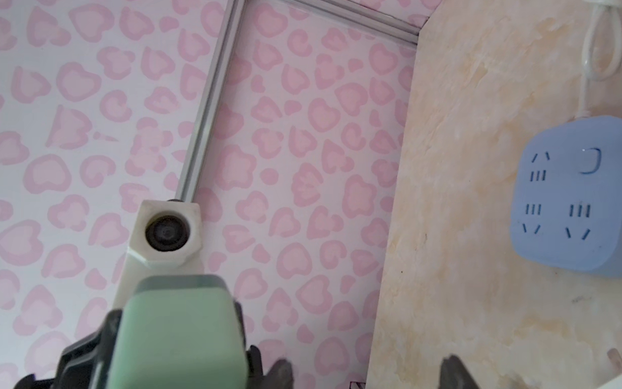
Guess how far the spot at pixel (26,71) is from the lens. Report lengths in cm. Roughly is fine. 70cm
Measure the spot at pixel (59,188) to the spot at pixel (558,50), straight line. Report lengths in cm. Roughly is fine. 80cm
Give me the depth of the spot at pixel (558,50). Report lengths in cm. Roughly is fine. 28cm
Depth of the spot at pixel (599,268) from the viewer in cm? Roughly is fine. 18cm
Give me the depth of the spot at pixel (284,376). Report lengths in cm. Roughly is fine. 9cm
Estimate the distance from the camera to the spot at pixel (182,384). Report lengths in cm. Roughly is fine. 7cm
What distance separates the spot at pixel (557,369) from the camera in cm? Roughly is fine. 23cm
